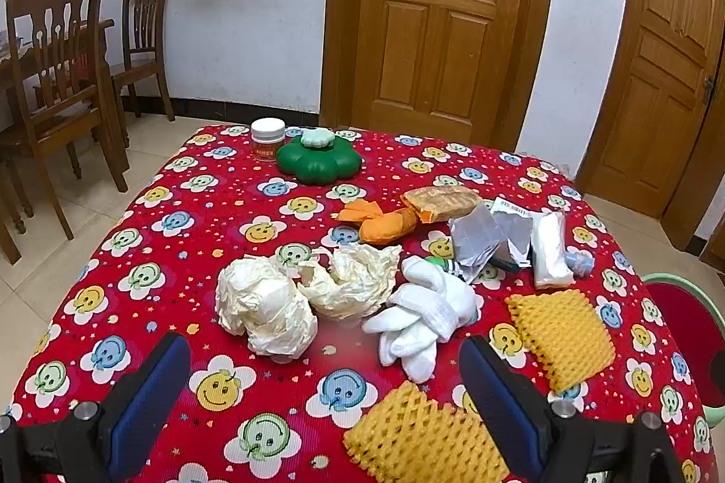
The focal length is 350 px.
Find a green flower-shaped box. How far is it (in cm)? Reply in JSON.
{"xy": [316, 166], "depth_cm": 36.3}
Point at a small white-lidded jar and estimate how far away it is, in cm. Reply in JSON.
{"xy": [268, 131], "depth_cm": 38.5}
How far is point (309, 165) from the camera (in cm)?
36.4
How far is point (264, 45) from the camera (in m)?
1.56
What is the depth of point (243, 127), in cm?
48.6
